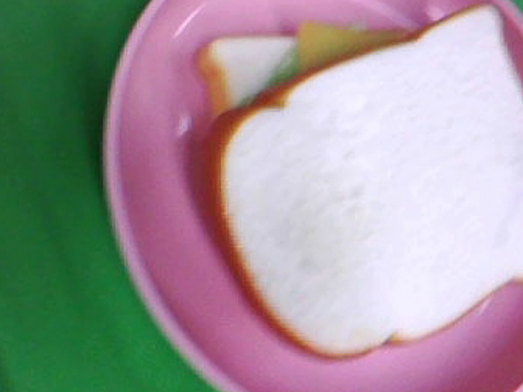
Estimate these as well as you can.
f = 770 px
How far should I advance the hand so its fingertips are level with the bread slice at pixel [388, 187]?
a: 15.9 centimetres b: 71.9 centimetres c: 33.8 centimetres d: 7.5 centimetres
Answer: a
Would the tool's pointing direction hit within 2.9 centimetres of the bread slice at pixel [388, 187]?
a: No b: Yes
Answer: a
